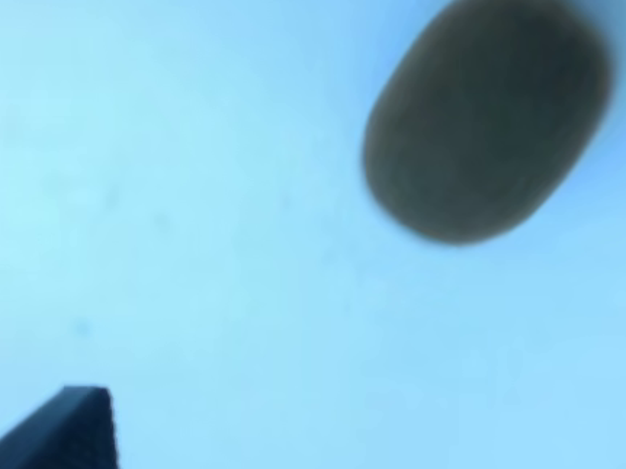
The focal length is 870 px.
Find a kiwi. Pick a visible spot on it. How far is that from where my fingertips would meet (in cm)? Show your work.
Where the fingertips would meet: at (398, 431), depth ≈ 12.0 cm
Kiwi: at (491, 111), depth ≈ 21.8 cm
Forward = object depth - fingertip depth = 21.8 - 12.0 = 9.8 cm
Right of the fingertips ≈ 2.7 cm
Down from the fingertips ≈ -5.5 cm
Straight-line distance = √(forward² + right² + down²) = √(9.8² + 2.7² + (-5.5)²) = 11.6 cm
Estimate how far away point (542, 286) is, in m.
0.271
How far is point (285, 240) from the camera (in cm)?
28.2
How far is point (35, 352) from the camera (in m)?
0.311
